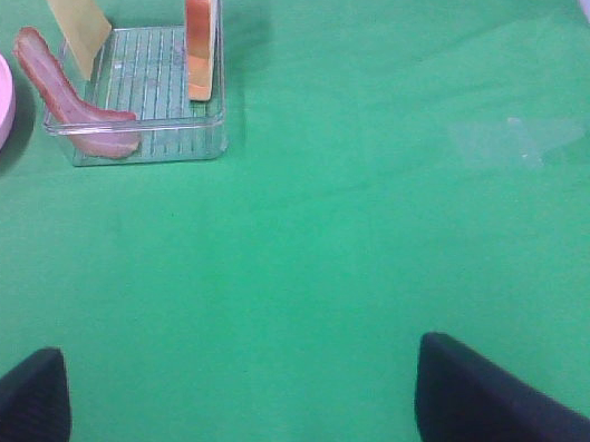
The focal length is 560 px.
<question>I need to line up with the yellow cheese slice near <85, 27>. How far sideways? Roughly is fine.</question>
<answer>Left 117 mm</answer>
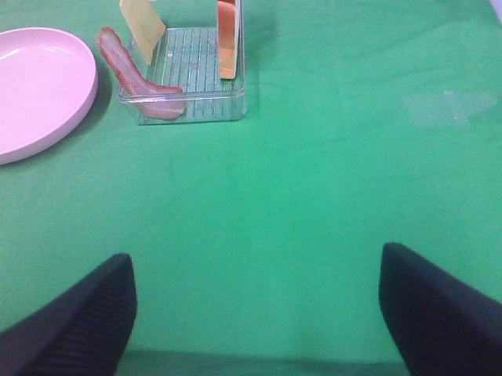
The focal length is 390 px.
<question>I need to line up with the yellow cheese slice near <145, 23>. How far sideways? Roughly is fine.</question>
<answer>Left 118 mm</answer>
